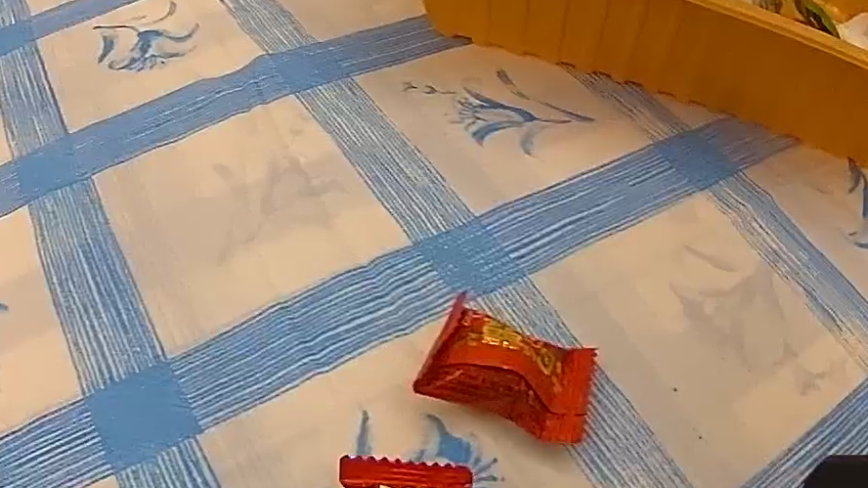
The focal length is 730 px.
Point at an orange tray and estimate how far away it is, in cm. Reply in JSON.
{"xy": [694, 44], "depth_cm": 24.9}
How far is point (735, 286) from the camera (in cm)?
23.1
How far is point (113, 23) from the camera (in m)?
0.305
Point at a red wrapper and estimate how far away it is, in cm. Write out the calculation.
Pixel: (503, 371)
Edges: (436, 342), (586, 405)
Size in the image = sqrt((586 - 436)**2 + (405 - 342)**2) = 163 px
True size ~ 4.4 cm
Depth = focal length * true size / size in the image = 730 * 4.4 / 163 = 19.7 cm
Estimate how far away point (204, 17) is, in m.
0.305
